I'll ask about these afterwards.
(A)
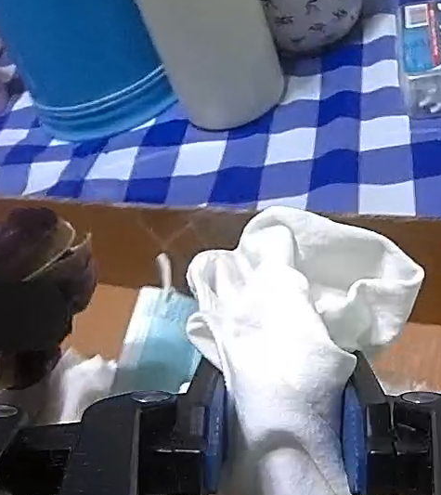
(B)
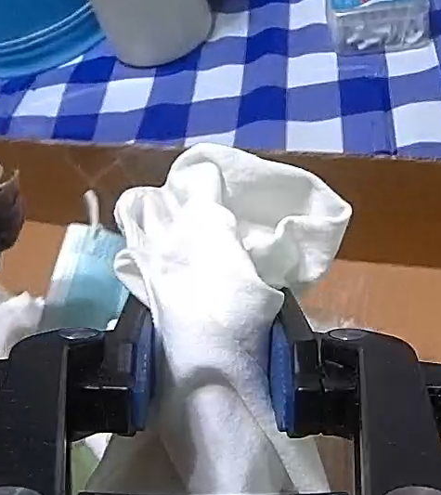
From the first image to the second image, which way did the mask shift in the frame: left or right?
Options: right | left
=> left
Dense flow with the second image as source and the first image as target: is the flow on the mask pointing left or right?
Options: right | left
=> right
